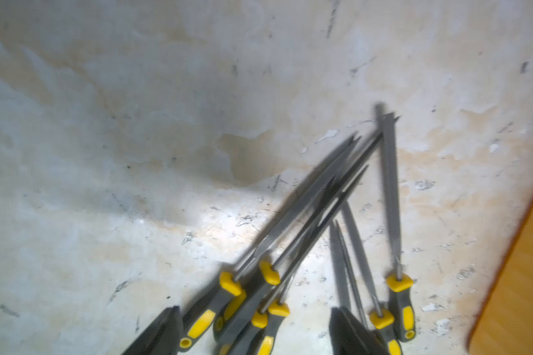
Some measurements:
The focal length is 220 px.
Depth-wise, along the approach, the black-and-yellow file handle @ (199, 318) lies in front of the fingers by 0.031 m.
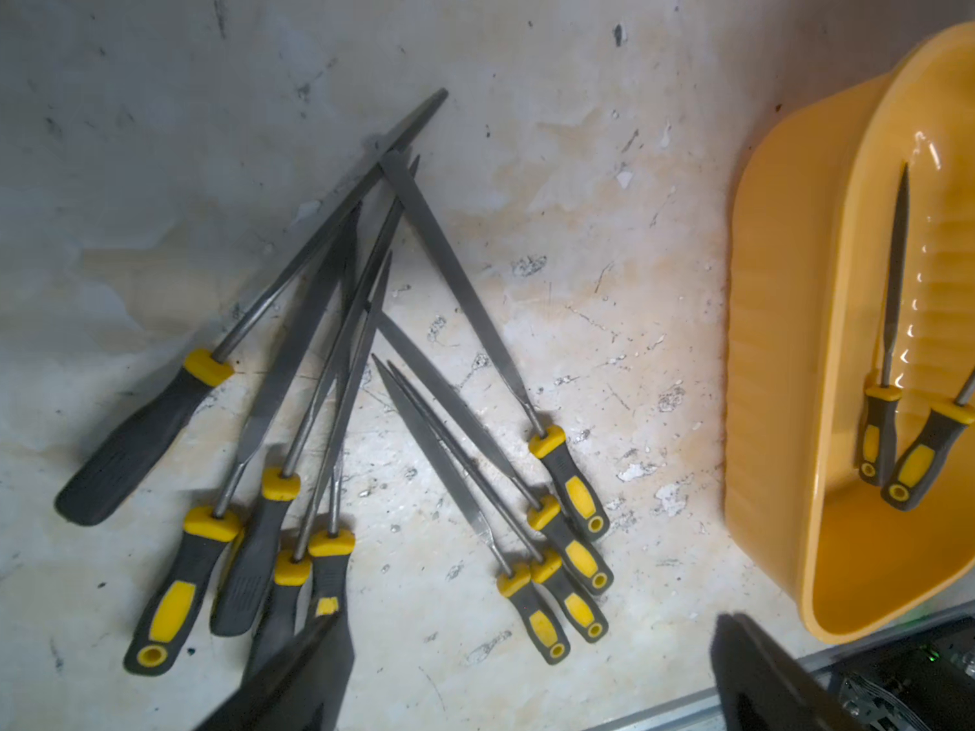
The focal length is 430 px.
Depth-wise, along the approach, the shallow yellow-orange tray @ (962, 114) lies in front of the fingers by 0.185 m.
